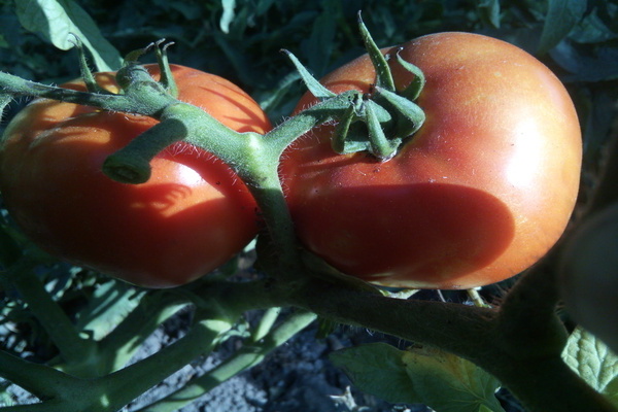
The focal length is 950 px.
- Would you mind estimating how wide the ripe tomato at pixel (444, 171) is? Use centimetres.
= 8.0
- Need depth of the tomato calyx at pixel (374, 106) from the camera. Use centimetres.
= 25.3
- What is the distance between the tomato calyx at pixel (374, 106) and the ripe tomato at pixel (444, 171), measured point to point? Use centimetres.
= 2.6
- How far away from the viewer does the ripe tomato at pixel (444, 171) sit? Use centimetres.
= 24.4
